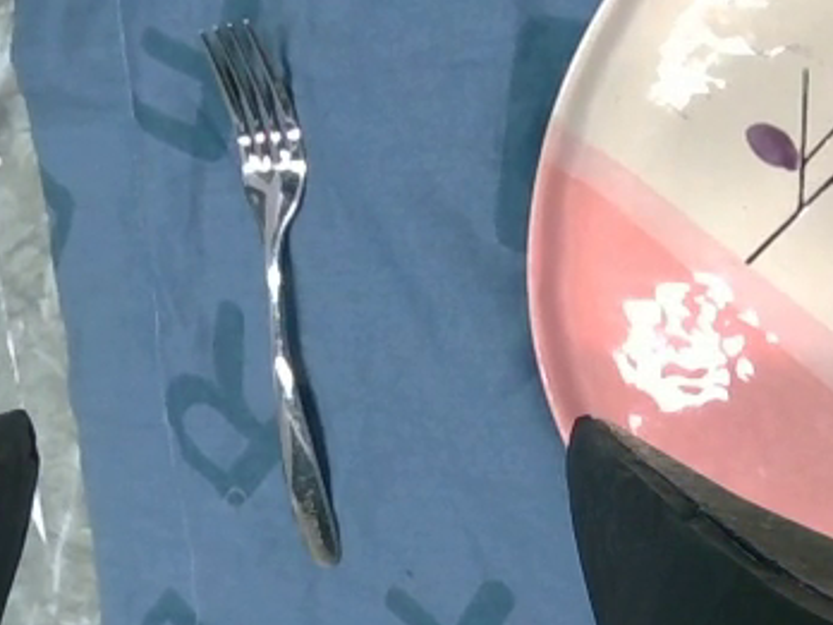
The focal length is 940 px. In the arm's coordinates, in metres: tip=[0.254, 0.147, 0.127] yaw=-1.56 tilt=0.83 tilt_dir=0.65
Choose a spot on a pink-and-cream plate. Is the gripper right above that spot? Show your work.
Pink-and-cream plate: at (803, 223)
Going straight down, the gripper lands at: (537, 320)
Offset right in the picture ≈ 0.055 m
Offset up in the picture ≈ 0.027 m
Picture right, in the arm's axes = (cos(yaw), sin(yaw)) = (cos(-1.56), sin(-1.56)) = (0.011, -1.000)
Picture up, in the arm's axes = (-sin(yaw), cos(yaw)) = (1.000, 0.011)
Move = offset right × picture right + offset up × picture up = 0.055 × (0.011, -1.000) + 0.027 × (1.000, 0.011) = (0.028, -0.055) m
New position = tip + move = (0.254, 0.147) + (0.028, -0.055) = (0.282, 0.092) m
Length of the move = √(0.028² + (-0.055)²) = 0.062 m
Lined up (within 0.02 m)? 0.062 ≥ 0.02, so no
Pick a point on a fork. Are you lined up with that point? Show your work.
Fork: at (259, 104)
Going straight down, the gripper lands at: (537, 320)
Offset right in the picture ≈ -0.088 m
Offset up in the picture ≈ 0.051 m
Picture right, in the arm's axes = (cos(yaw), sin(yaw)) = (cos(-1.56), sin(-1.56)) = (0.011, -1.000)
Picture up, in the arm's axes = (-sin(yaw), cos(yaw)) = (1.000, 0.011)
Move = offset right × picture right + offset up × picture up = -0.088 × (0.011, -1.000) + 0.051 × (1.000, 0.011) = (0.050, 0.089) m
New position = tip + move = (0.254, 0.147) + (0.050, 0.089) = (0.304, 0.236) m
Length of the move = √(0.050² + 0.089²) = 0.102 m
Lined up (within 0.02 m)? 0.102 ≥ 0.02, so no
